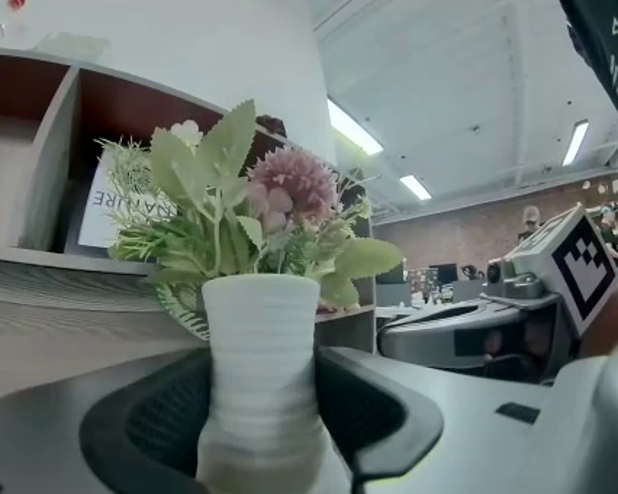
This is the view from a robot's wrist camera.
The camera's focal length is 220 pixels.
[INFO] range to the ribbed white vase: 7.7 cm
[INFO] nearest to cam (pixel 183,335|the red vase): no red vase in view
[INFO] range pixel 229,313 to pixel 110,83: 30.9 cm
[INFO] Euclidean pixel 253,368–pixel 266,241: 5.3 cm
